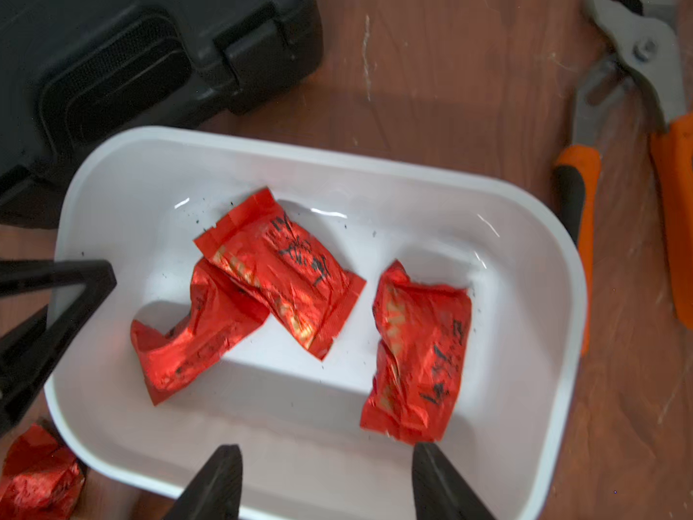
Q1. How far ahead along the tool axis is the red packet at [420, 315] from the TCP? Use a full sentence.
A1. Along where the gripper points, the separation between its tips and the red packet at [420, 315] is 97 mm.

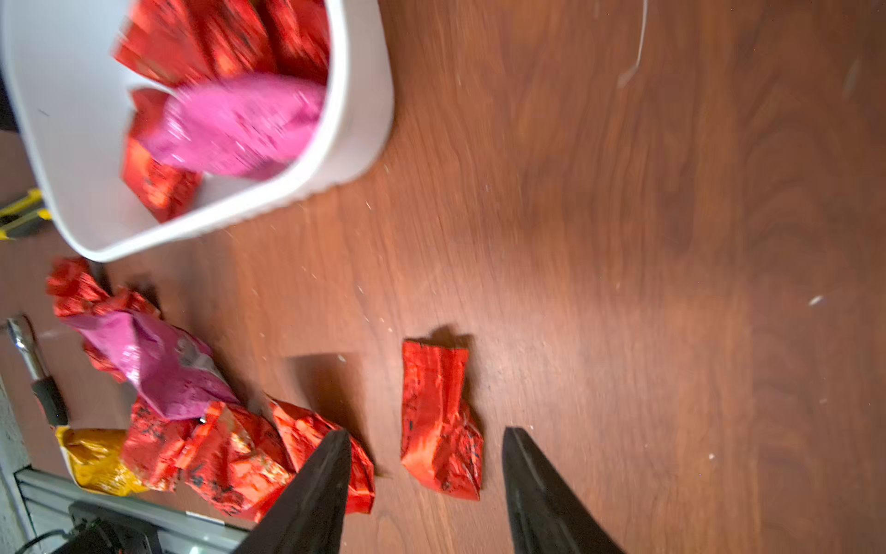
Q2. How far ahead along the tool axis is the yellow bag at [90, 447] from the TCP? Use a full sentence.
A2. Along where the gripper points, the separation between its tips and the yellow bag at [90, 447] is 117 mm.

